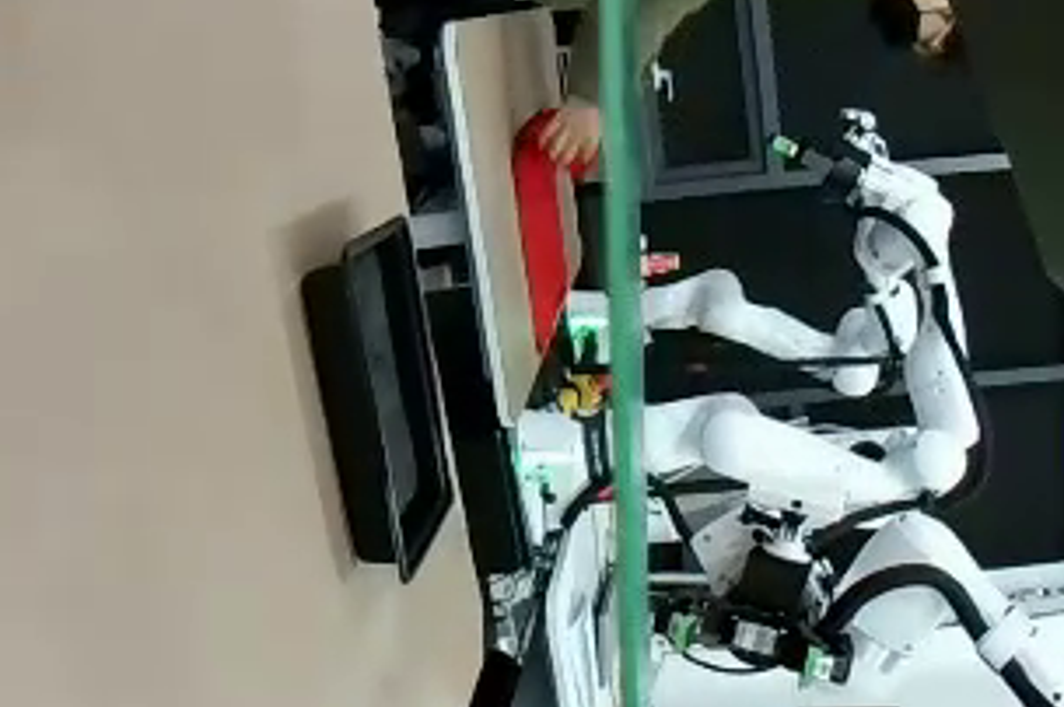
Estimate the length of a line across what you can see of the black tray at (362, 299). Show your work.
Actual size ≈ 18.8 cm
Opposite edges: (353, 244), (411, 575)
Apparent size = √((411 - 353)² + (575 - 244)²) = 336 px
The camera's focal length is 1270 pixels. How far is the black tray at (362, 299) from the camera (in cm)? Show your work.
Depth = focal length · actual size / apparent size = 1270 · 18.8 / 336 = 71.1 cm
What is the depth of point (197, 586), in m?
0.478
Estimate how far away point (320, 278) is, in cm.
63.6
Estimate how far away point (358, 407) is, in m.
0.657
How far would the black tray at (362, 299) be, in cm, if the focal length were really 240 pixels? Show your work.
Depth = focal length · actual size / apparent size = 240 · 18.8 / 336 = 13.4 cm
